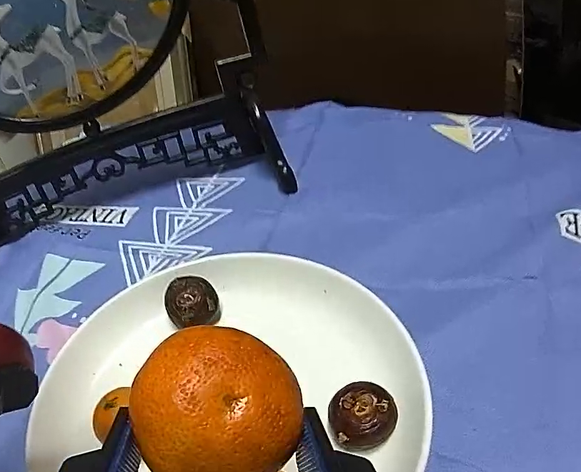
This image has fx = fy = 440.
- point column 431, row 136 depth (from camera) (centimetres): 51.8
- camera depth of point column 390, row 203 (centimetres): 42.3
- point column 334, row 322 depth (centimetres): 30.3
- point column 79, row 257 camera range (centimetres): 42.3
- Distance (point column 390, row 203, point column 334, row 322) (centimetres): 16.6
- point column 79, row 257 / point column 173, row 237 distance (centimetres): 10.5
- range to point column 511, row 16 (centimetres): 86.6
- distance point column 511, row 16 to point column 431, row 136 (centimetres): 65.3
